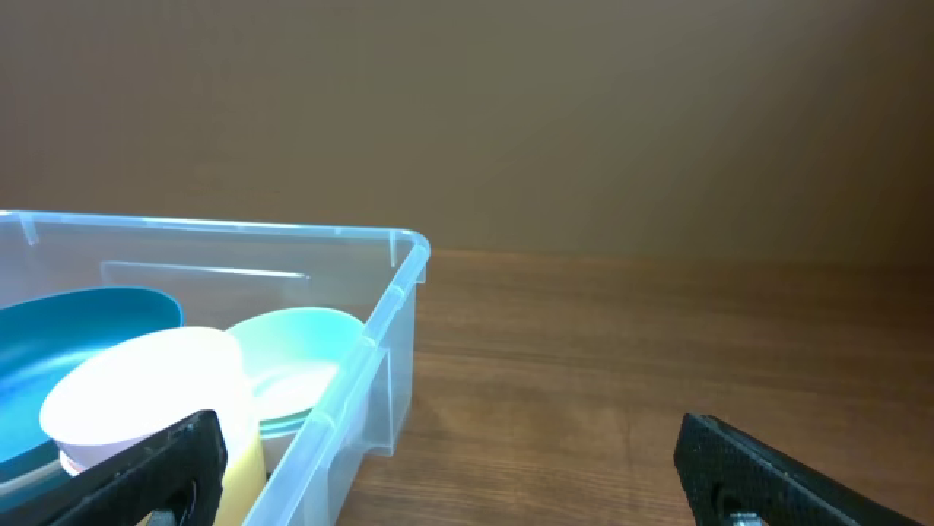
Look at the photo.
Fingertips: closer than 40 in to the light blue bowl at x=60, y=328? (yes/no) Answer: Yes
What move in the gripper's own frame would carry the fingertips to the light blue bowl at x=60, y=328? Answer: 12.7 in left, 5.2 in down and 9.6 in forward
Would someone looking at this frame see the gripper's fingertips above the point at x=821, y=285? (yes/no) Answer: No
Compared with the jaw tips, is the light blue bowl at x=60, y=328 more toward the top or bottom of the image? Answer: Top
